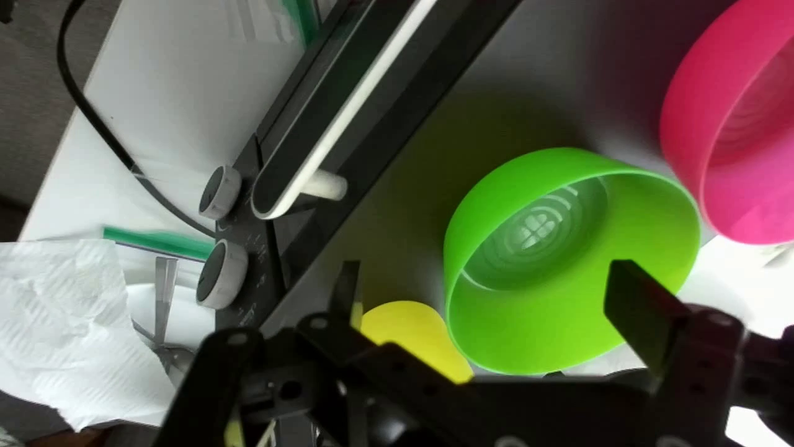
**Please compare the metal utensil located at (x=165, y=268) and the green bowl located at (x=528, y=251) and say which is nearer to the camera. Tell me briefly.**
The green bowl is the nearer one.

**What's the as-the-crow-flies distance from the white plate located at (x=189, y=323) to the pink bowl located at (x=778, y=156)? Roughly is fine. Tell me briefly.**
I'd say 53cm.

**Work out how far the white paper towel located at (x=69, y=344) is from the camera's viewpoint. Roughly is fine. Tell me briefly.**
That's 47cm.

